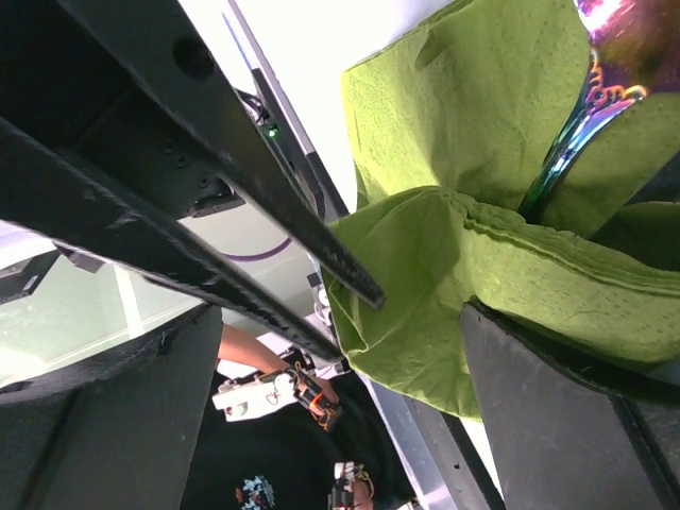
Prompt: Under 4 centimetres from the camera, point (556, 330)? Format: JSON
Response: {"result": false}

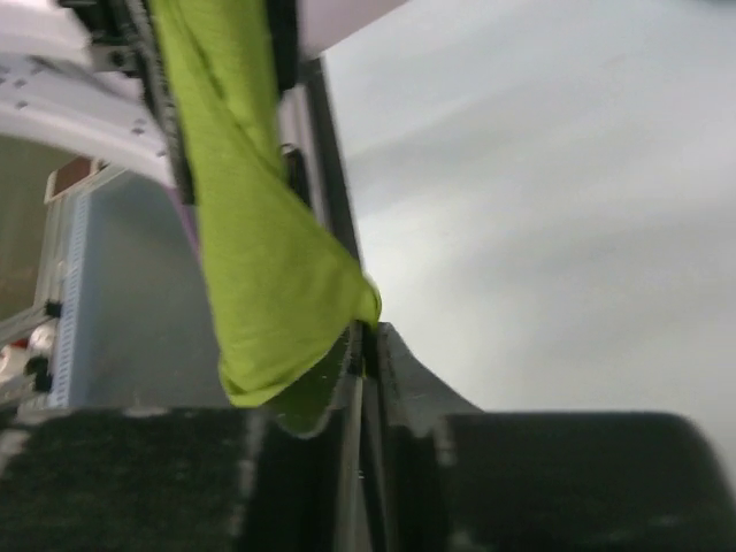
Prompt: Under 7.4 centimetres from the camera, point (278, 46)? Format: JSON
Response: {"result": false}

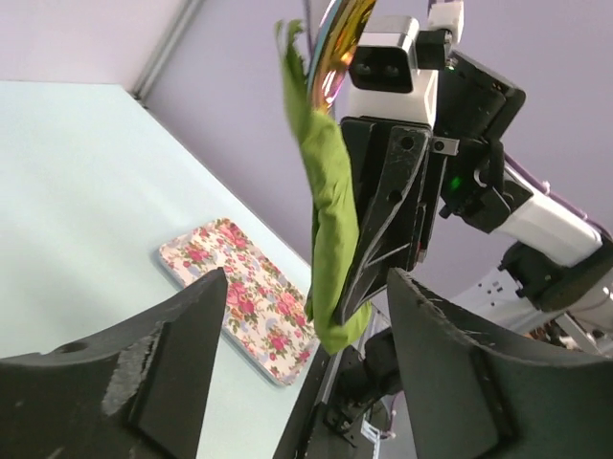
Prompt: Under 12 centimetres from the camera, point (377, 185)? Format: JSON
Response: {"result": false}

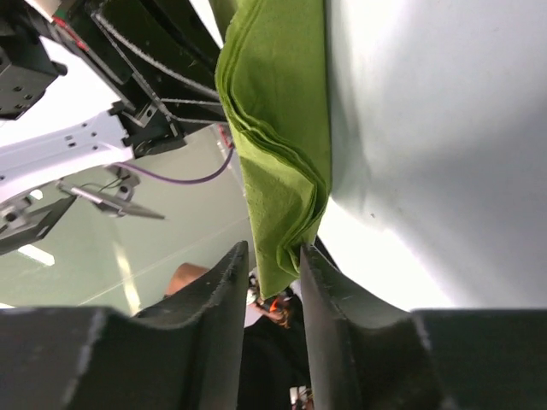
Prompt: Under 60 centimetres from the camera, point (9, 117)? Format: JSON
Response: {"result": true}

